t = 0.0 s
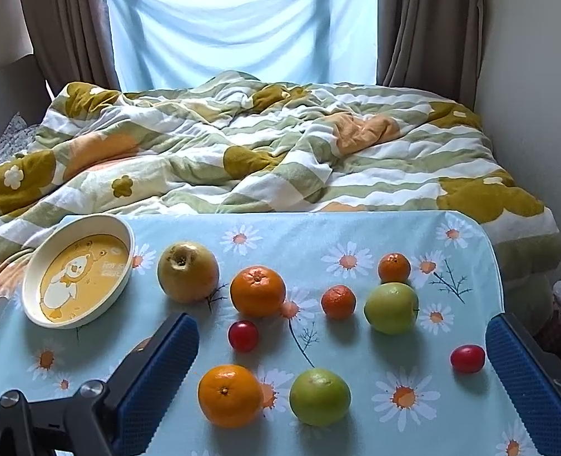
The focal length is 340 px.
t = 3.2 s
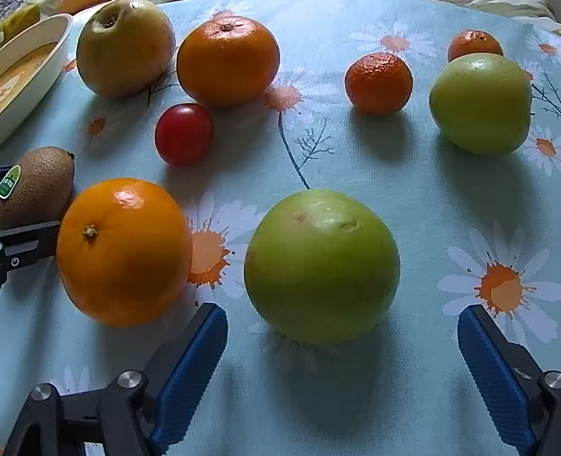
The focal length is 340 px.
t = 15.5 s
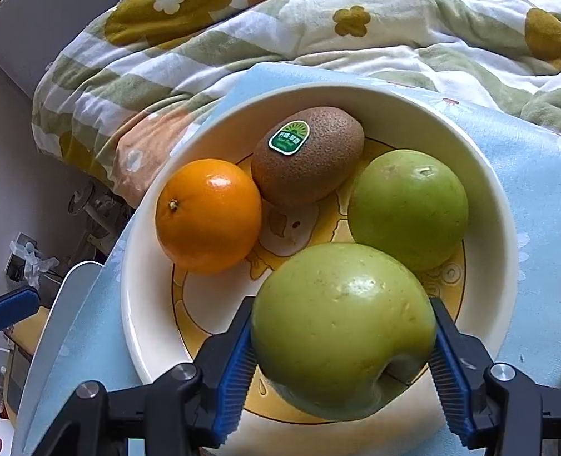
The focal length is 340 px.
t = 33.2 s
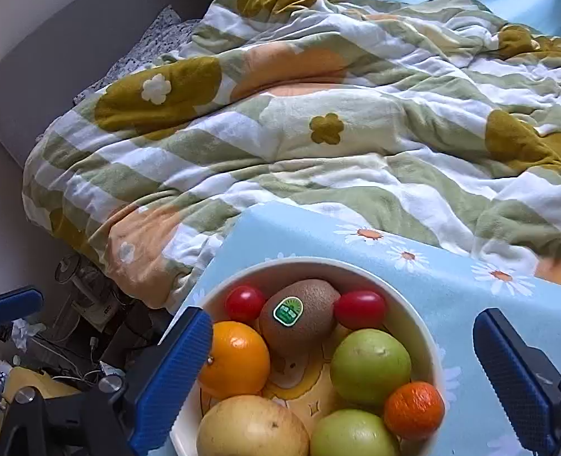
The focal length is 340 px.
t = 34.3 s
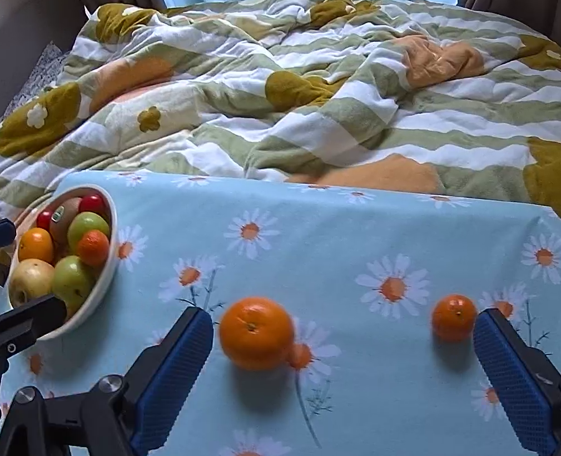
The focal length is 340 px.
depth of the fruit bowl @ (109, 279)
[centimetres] Roughly 32.4 centimeters.
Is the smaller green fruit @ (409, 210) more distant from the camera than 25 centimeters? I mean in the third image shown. No.
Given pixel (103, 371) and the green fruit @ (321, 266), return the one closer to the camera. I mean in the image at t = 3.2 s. The green fruit @ (321, 266).
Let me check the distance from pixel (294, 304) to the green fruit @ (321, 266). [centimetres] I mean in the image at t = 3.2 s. Roughly 1.5 centimeters.
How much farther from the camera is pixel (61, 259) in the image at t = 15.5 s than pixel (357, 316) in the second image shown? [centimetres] 102.9 centimeters.
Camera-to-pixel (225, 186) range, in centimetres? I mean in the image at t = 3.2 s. Roughly 16.6 centimeters.
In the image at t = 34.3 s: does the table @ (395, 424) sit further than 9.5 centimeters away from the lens Yes.
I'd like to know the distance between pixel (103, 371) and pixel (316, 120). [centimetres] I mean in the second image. Roughly 16.5 centimeters.
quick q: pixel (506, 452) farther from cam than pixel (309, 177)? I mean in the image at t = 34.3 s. No.
